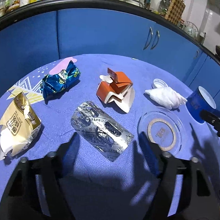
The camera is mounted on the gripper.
### What depth does the camera see the table at (92, 169) at?
I'd say 10.3 cm.

### Which is the more faraway one, the surface at (149, 57) or the surface at (105, 122)?
The surface at (149, 57), I'd say.

### I need to know which of the surface at (105, 190) and the surface at (78, 112) is farther from the camera.
The surface at (78, 112), I'd say.

### Estimate how far the table at (92, 169) lies from the surface at (105, 190) in the physical scene.
That's roughly 3.0 cm.

### For this image, determine the depth of the surface at (119, 56).
Roughly 28.1 cm.

### Camera distance of the surface at (142, 24)?
Depth: 27.3 cm.

### How far does the camera sit from the surface at (129, 176)?
Looks like 10.3 cm.

### Using depth, how far is the surface at (129, 176) from the surface at (142, 24)?
It's about 43.9 cm.

